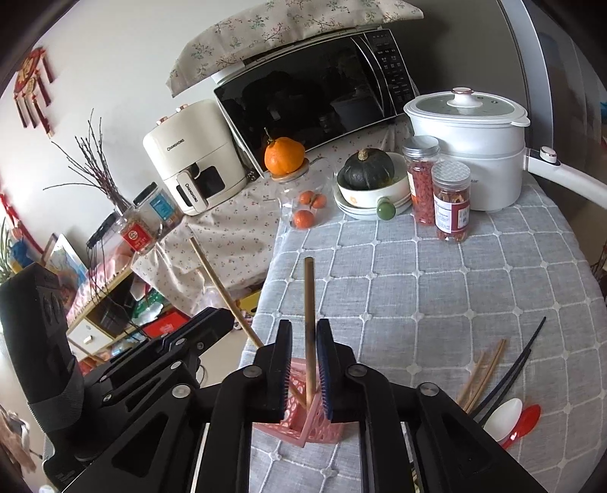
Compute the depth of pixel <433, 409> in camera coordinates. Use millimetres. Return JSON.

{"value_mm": 53}

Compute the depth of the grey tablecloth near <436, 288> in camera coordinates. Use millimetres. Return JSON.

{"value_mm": 285}

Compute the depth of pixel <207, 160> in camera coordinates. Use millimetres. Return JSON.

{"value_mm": 515}

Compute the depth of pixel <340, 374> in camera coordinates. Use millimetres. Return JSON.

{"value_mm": 75}

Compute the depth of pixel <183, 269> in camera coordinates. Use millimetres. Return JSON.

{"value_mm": 650}

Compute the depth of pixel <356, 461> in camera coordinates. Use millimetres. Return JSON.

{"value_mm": 184}

